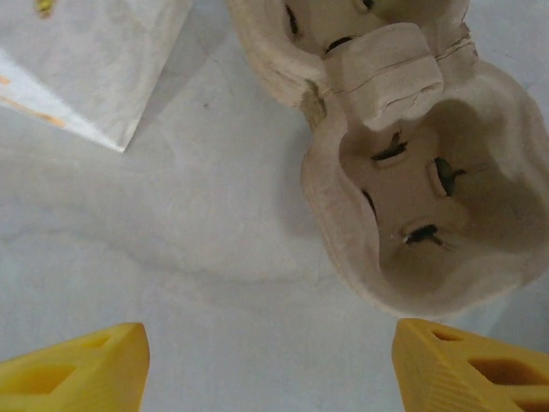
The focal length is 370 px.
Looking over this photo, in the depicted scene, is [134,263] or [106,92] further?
[134,263]

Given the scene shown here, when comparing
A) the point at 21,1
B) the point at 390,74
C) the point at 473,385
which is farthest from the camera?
the point at 390,74

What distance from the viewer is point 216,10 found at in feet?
0.802

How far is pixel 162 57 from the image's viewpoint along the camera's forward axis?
0.725 ft

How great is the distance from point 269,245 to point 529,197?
5.35 inches

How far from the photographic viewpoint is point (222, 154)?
0.232 metres

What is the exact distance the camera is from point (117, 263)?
0.219 metres

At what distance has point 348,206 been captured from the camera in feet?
0.501

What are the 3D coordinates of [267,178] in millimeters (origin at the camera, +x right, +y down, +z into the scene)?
(-5, -18, 233)

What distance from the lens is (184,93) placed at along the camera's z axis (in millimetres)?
235

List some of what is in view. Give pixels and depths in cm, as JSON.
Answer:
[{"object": "moulded brown pulp cup carrier", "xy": [416, 212], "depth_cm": 20.0}]

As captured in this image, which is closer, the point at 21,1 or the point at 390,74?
the point at 21,1

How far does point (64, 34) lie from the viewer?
0.131m

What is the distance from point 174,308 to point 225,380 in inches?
2.07

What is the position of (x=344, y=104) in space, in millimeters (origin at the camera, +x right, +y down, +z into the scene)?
(30, -44, 158)

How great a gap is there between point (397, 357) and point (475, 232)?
0.402 ft

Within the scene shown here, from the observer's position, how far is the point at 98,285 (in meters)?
0.216
